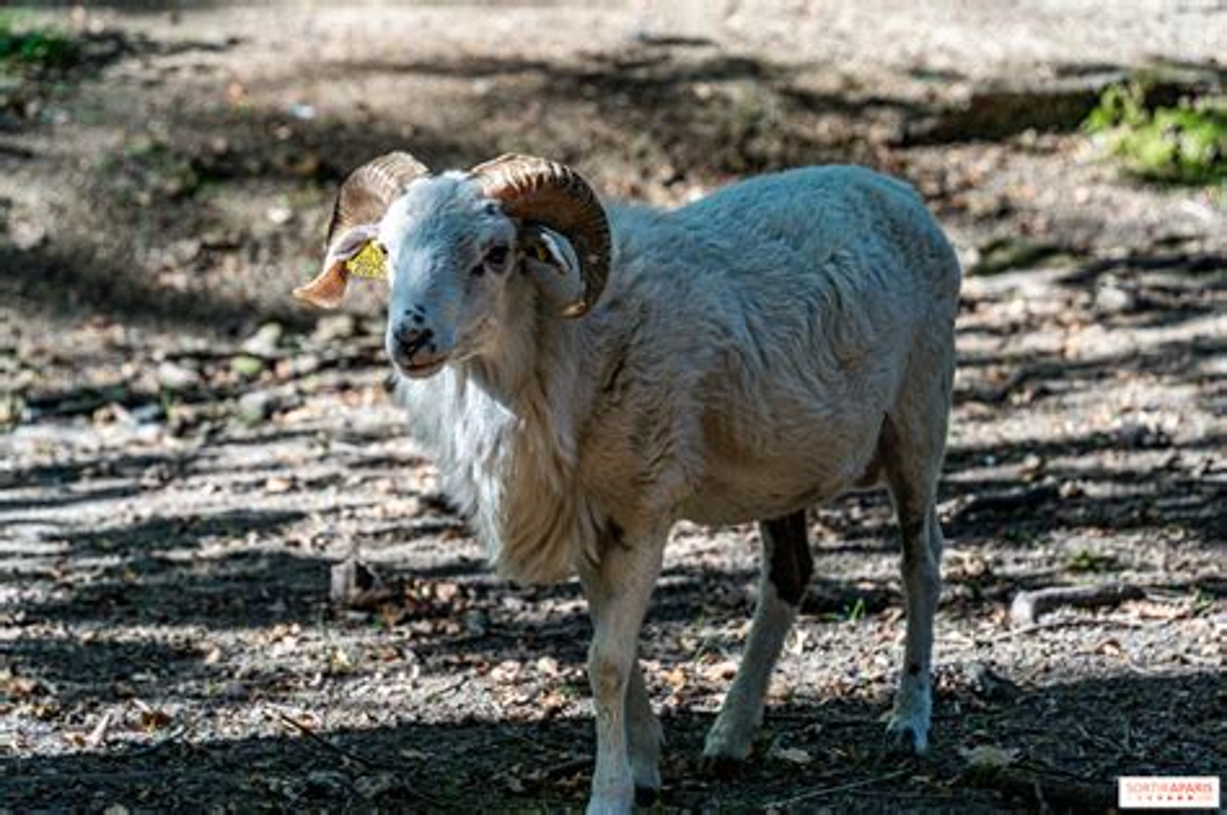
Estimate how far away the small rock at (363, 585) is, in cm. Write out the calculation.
Edge pixels: (329, 589), (390, 590)
Actual size ≈ 25.0 cm
Apparent size = √((390 - 329)² + (590 - 589)²) = 61 px
Focal length ≈ 4100 px
Distance from the camera = focal length × actual size / apparent size = 4100 × 25.0 / 61 = 1680.3 cm
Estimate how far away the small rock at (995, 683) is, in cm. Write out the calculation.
Edge pixels: (964, 666), (1013, 700)
Actual size ≈ 21.1 cm
Apparent size = √((1013 - 964)² + (700 - 666)²) = 60 px
Distance from the camera = focal length × actual size / apparent size = 4100 × 21.1 / 60 = 1441.8 cm
